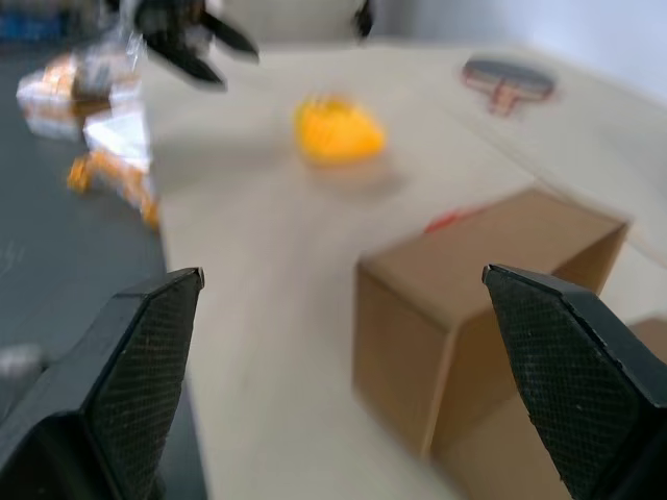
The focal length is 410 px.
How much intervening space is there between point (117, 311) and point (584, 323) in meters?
0.079

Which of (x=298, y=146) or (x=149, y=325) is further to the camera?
(x=298, y=146)

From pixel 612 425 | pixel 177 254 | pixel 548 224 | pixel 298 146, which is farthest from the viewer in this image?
pixel 298 146

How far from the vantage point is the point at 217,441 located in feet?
0.691

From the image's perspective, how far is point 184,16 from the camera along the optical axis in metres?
0.371

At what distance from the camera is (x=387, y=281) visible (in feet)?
0.566

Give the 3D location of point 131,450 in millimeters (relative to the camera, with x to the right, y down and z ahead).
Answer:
(-30, 32, 64)

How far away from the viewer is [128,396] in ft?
0.207

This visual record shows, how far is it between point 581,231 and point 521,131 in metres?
0.377

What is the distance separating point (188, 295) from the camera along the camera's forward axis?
9.4cm

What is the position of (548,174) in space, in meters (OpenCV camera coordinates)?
(0.254, -0.078, 0.456)

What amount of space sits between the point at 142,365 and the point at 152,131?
1.477ft

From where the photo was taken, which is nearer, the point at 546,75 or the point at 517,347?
the point at 517,347

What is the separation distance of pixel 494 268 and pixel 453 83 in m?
0.645

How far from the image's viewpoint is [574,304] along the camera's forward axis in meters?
0.072

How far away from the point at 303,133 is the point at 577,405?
0.385m

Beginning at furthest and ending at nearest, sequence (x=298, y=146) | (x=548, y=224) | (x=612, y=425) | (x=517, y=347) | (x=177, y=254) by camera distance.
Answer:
(x=298, y=146) → (x=177, y=254) → (x=548, y=224) → (x=517, y=347) → (x=612, y=425)

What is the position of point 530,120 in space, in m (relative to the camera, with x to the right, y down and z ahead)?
(0.296, -0.175, 0.575)

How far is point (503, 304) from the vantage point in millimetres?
96

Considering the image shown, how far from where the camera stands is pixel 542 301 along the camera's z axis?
0.257 ft

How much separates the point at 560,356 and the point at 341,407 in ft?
0.553

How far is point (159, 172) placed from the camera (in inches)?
15.82

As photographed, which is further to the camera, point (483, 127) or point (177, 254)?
point (483, 127)
